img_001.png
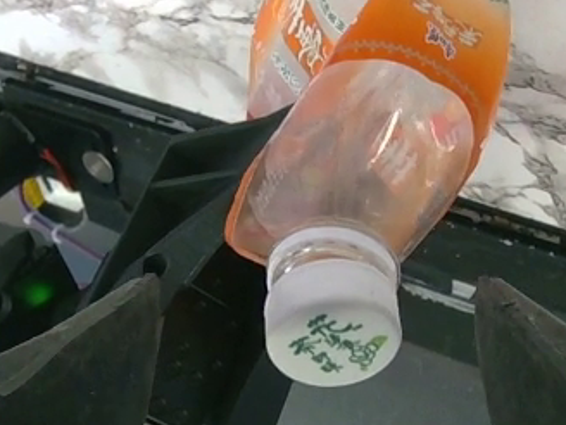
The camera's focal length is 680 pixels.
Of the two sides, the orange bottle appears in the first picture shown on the right.
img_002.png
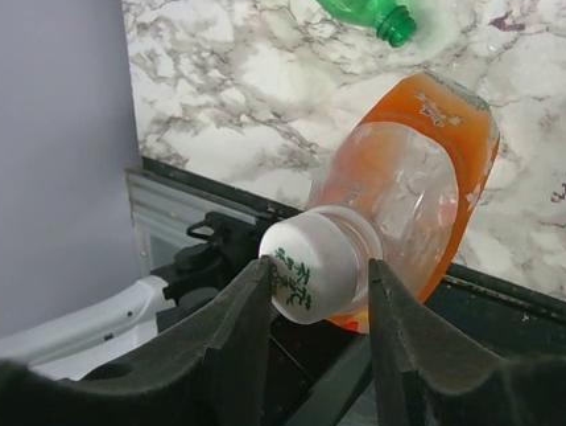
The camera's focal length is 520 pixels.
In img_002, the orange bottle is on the right.
